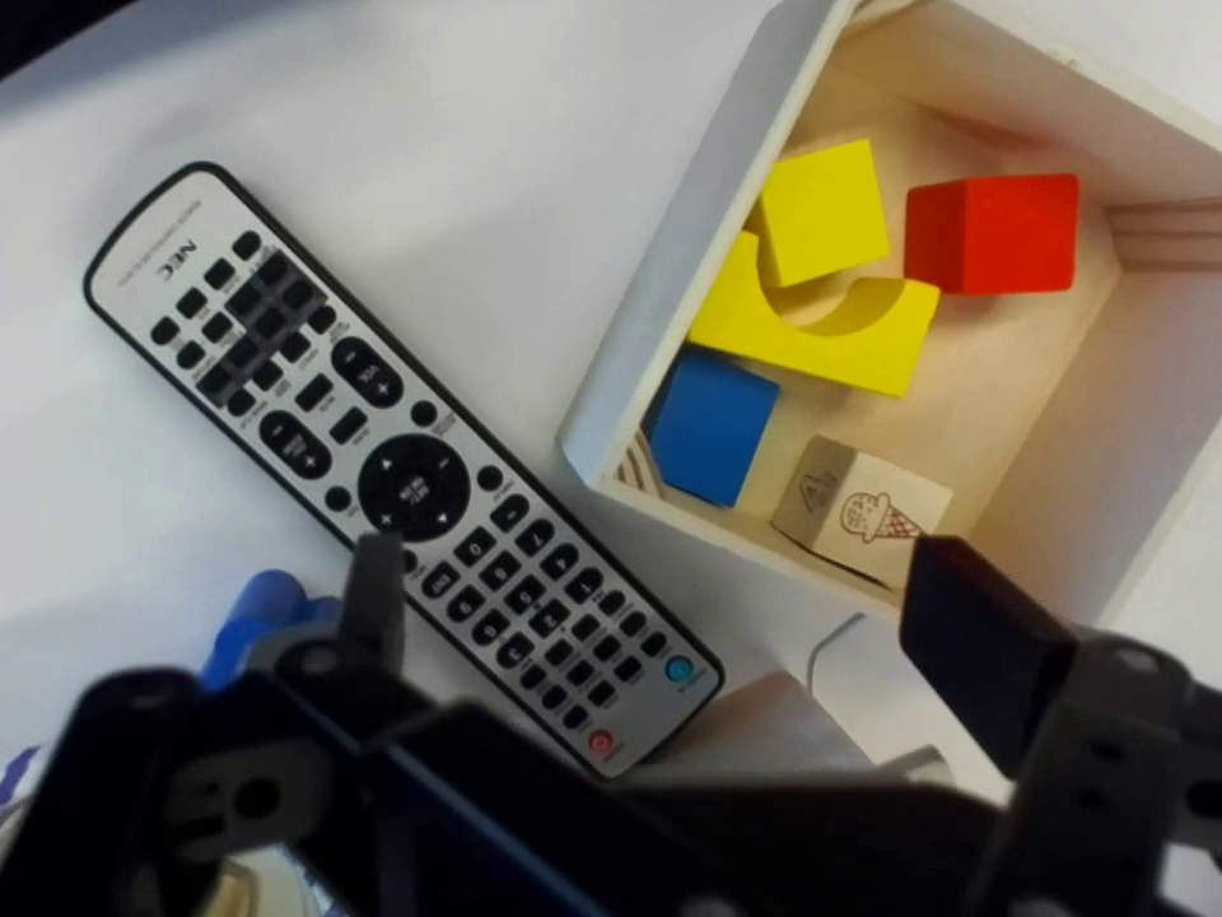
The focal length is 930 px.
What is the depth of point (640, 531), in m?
0.275
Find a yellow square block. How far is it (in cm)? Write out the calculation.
Location: (824, 209)
Edges: (756, 230), (881, 198)
Apparent size = √((881 - 756)² + (230 - 198)²) = 129 px
Physical size ≈ 3.2 cm
Distance from the camera = focal length × physical size / apparent size = 930 × 3.2 / 129 = 23.1 cm
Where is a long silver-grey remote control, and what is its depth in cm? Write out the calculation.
Location: (406, 478)
Edges: (132, 212), (662, 741)
Apparent size = √((662 - 132)² + (741 - 212)²) = 749 px
Physical size ≈ 19.9 cm
Distance from the camera = focal length × physical size / apparent size = 930 × 19.9 / 749 = 24.7 cm
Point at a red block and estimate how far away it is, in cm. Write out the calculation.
Location: (1003, 236)
Edges: (989, 177), (994, 296)
Apparent size = √((994 - 989)² + (296 - 177)²) = 119 px
Physical size ≈ 3.0 cm
Distance from the camera = focal length × physical size / apparent size = 930 × 3.0 / 119 = 23.4 cm
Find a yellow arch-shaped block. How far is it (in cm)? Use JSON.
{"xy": [817, 344], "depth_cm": 24.0}
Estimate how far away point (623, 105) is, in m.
0.251
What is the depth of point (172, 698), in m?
0.107
